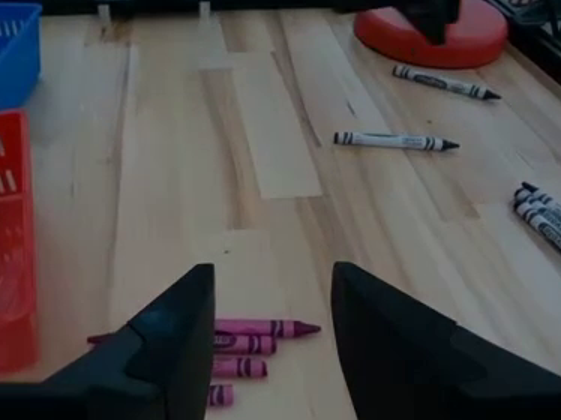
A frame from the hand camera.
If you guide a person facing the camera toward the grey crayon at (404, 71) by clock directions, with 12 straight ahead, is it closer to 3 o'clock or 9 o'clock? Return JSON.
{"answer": "9 o'clock"}
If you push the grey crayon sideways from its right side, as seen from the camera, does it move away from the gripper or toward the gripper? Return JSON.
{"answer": "toward the gripper"}
